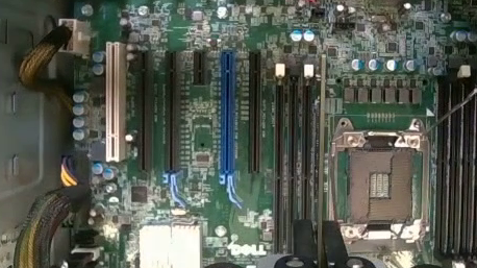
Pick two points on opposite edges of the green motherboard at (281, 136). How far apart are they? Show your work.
Real size ≈ 26.9 cm
Endpoints: (80, 153), (435, 124)
Size in pixels = √((435 − 80)² + (153 − 124)²) = 356 px
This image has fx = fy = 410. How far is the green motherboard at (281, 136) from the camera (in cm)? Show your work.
Distance = focal length × real size ÷ size in pixels = 410 × 26.9 ÷ 356 = 31.0 cm
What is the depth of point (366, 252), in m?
0.310
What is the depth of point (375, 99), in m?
0.306
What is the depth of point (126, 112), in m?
0.307
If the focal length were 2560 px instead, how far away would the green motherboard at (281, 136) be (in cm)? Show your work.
Distance = focal length × real size ÷ size in pixels = 2560 × 26.9 ÷ 356 = 193.4 cm
